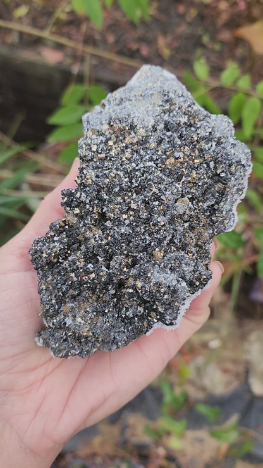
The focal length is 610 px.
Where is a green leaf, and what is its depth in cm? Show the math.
Position in the image: (66, 115)
Endpoints: (47, 121), (84, 110)
Apparent span = √((84 − 47)² + (121 − 110)²) = 39 px
Real span ≈ 3.2 cm
Distance = focal length × real span ÷ apparent span = 610 × 3.2 ÷ 39 = 50.1 cm
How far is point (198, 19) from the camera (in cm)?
67.6
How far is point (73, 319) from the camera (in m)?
0.42
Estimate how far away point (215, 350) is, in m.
0.67
